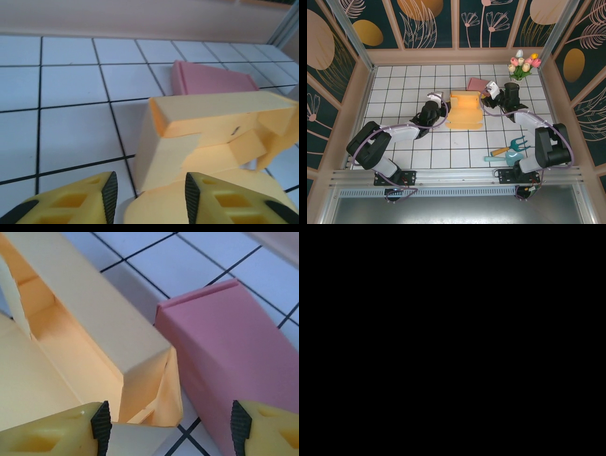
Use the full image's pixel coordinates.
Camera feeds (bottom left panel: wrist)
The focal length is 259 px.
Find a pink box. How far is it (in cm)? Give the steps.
Location: (244, 356)
Edge pixels: (188, 396), (282, 334)
Apparent span = sqrt((282 - 188)^2 + (396 - 334)^2) = 113 px
True span ≈ 11.0 cm
Distance = focal length * true span / apparent span = 259 * 11.0 / 113 = 25.2 cm
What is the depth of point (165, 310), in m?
0.247
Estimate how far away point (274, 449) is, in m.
0.061
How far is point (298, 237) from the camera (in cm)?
39.8
